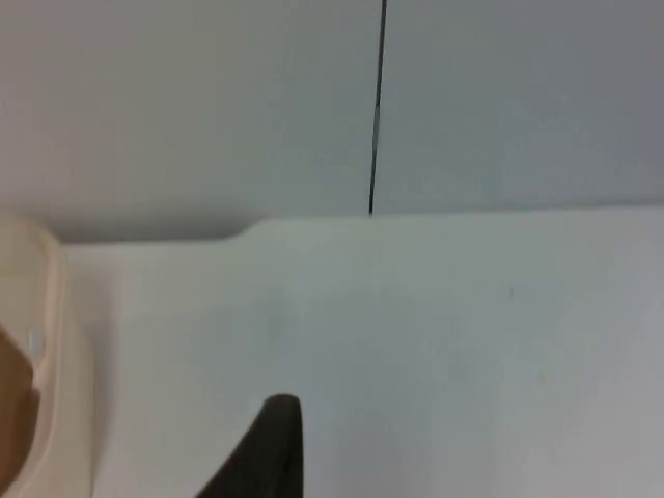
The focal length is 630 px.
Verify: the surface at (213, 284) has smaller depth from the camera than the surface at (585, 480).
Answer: no
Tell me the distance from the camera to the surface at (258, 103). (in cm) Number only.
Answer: 56.7
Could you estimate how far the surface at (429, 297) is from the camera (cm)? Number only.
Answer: 62.3
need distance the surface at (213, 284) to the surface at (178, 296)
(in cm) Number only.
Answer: 3.5
